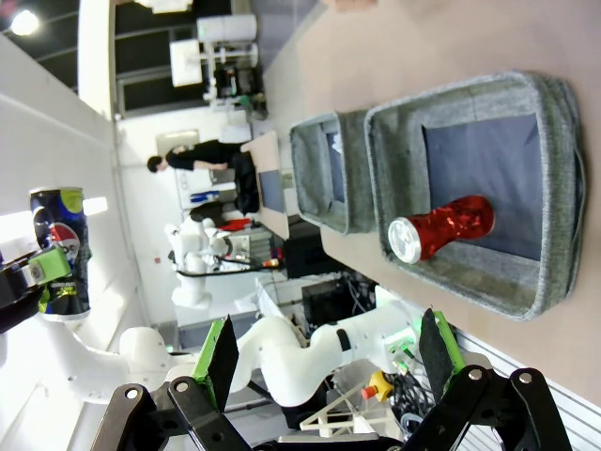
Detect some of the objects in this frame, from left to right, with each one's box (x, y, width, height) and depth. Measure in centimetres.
1. gray fabric basket: [290, 111, 85, 123]; 57.3 cm
2. gray fabric basket: [364, 71, 222, 249]; 32.8 cm
3. red soda can: [388, 195, 107, 69]; 33.4 cm

